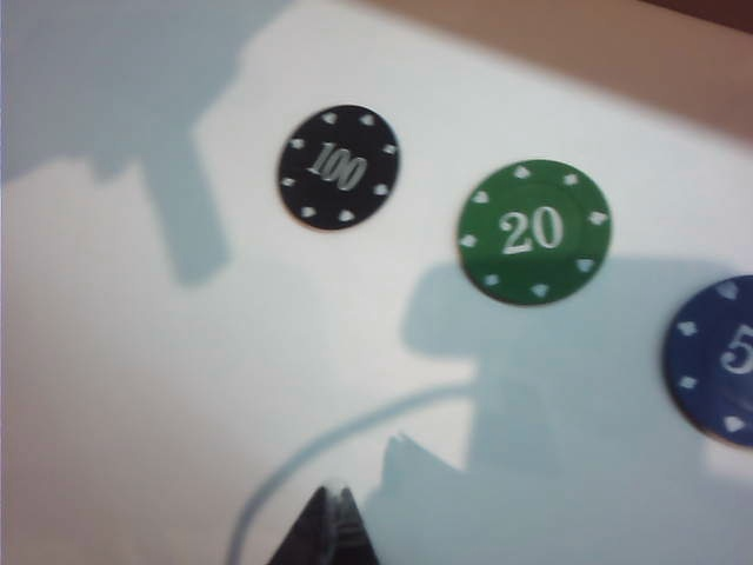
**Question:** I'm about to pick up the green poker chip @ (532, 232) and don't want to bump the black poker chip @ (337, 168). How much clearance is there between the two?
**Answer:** 0.9 in

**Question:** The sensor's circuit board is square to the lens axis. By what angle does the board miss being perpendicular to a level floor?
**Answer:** 70°

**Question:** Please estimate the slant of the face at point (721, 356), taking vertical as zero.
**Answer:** 89°

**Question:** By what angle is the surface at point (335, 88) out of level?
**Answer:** 0°

